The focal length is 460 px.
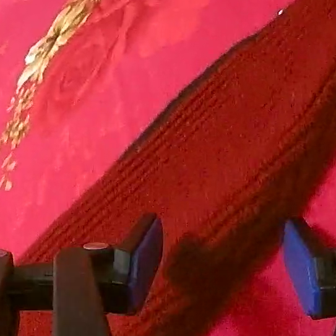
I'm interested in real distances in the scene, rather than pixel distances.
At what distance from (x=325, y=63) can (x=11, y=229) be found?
0.27 meters

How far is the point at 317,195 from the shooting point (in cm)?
16.7

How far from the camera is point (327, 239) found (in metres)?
0.15

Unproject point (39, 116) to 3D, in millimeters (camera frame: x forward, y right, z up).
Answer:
(428, -122, 47)

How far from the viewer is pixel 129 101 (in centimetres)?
31.4

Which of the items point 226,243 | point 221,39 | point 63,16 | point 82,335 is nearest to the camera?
point 82,335

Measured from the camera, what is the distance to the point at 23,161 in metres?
0.40

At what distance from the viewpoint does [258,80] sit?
199 millimetres

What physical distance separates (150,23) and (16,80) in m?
0.26

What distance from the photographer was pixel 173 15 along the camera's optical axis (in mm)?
340

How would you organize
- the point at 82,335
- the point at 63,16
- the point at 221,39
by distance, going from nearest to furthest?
1. the point at 82,335
2. the point at 221,39
3. the point at 63,16

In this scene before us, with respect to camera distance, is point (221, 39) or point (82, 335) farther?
point (221, 39)

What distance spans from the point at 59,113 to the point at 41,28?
0.27m

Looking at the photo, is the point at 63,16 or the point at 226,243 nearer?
the point at 226,243

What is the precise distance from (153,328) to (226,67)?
127 mm

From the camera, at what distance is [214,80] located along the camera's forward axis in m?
0.22

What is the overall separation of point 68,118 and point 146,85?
96mm

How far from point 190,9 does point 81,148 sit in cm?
12.8

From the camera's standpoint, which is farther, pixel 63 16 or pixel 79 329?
pixel 63 16

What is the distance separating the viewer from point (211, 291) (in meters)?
0.17

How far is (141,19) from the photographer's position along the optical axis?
38.1 centimetres

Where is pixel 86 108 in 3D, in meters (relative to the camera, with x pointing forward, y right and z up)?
(0.361, -0.064, 0.046)

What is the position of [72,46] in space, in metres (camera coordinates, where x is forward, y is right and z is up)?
(0.471, -0.102, 0.125)
